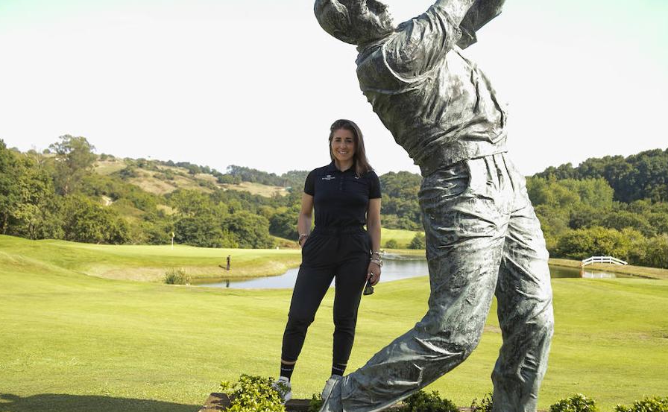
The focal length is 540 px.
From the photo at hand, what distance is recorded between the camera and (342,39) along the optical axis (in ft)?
9.75

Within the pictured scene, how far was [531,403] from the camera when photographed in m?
3.11

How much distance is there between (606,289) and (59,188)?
67026 millimetres

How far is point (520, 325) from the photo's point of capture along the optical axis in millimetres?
3030

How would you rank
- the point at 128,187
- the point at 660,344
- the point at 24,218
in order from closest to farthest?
the point at 660,344 → the point at 24,218 → the point at 128,187

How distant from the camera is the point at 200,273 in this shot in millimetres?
36257

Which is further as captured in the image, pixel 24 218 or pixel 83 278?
pixel 24 218

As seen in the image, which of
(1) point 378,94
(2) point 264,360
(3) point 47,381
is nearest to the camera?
(1) point 378,94

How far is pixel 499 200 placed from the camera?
2980 millimetres

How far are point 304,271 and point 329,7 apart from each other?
2099 mm

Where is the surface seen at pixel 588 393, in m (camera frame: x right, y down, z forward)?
(3.37, 2.46, 7.17)

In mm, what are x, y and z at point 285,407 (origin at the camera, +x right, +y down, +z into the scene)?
(-339, 1409, 3892)

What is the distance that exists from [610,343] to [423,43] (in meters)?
13.1

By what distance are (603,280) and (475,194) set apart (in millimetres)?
23661

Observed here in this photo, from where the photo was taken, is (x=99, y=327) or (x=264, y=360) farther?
(x=99, y=327)

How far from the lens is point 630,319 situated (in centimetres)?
1619

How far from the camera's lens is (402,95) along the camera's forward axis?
290 centimetres

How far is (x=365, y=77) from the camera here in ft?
9.41

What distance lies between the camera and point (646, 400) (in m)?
3.86

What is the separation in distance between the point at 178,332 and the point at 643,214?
165ft

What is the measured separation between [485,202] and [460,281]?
1.49 feet

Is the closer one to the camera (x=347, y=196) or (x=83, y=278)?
(x=347, y=196)

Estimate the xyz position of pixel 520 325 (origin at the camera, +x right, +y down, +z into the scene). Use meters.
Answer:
(1.05, 0.67, 3.03)
